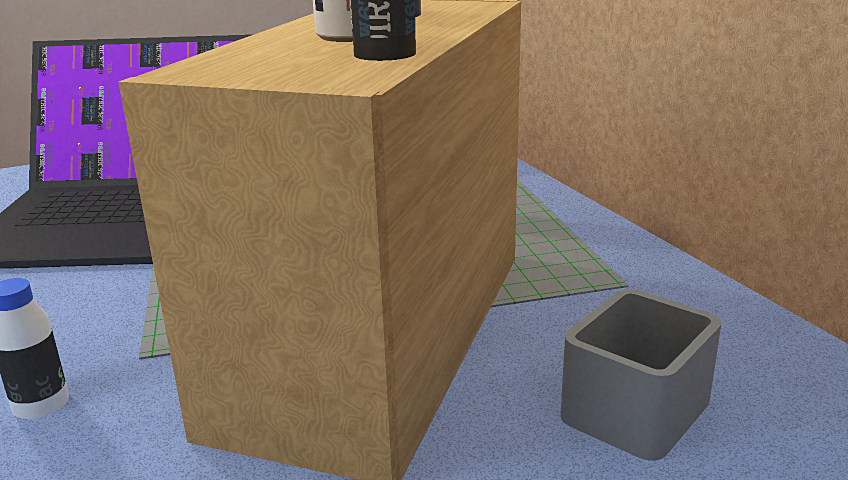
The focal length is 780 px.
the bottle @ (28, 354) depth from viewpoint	0.613 m
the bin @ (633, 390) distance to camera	0.555 m
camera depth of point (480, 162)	0.671 m
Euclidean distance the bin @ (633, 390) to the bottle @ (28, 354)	0.462 m
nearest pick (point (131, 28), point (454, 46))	Point (454, 46)
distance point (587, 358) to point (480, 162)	0.195 m
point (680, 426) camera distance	0.583 m
